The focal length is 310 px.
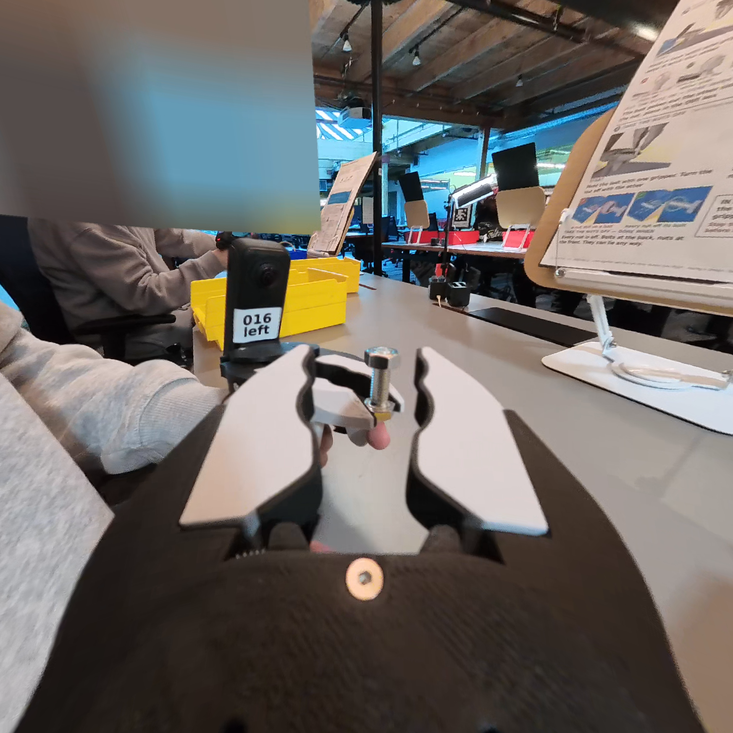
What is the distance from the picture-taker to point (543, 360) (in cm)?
47.5

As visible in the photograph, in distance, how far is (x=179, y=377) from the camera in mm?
284

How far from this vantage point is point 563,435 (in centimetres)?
32.1

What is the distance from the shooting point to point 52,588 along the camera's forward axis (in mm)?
156

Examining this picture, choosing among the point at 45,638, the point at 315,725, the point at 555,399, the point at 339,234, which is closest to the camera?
the point at 315,725

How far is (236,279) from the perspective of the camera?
0.23 metres

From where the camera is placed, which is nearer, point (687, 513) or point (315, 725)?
point (315, 725)

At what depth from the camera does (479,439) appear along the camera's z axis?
8.3cm

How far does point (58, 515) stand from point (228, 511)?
183 millimetres

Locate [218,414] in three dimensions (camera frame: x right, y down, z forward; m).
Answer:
(-0.043, 0.014, 0.089)

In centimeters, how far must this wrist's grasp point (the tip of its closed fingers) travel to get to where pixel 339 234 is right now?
125.8

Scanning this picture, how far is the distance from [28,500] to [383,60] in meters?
6.46

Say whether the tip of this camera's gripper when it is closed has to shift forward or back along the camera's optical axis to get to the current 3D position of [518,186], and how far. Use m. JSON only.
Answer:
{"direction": "forward", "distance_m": 1.689}

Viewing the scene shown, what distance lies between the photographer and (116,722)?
1.46 inches

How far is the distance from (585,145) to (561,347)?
29.3 centimetres

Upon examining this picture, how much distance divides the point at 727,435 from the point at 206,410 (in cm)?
50.9

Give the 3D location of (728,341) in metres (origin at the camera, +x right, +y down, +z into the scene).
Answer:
(2.100, -0.145, 1.783)

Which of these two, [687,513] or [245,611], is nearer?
[245,611]

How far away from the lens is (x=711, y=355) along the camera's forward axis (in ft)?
1.57

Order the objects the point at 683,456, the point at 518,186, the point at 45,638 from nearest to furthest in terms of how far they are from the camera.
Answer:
the point at 45,638 → the point at 683,456 → the point at 518,186

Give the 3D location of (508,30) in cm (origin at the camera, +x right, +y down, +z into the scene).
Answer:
(187.4, -443.7, 406.4)

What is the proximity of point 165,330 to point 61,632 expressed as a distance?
3.707 ft

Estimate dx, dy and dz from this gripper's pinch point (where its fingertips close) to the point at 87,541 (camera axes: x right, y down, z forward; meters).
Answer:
(-0.158, 0.107, 0.030)

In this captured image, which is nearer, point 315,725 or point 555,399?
point 315,725

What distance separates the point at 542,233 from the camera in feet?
1.44

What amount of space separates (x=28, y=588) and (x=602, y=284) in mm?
533

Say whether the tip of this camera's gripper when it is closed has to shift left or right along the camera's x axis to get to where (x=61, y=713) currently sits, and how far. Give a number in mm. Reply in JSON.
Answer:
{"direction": "left", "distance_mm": 39}
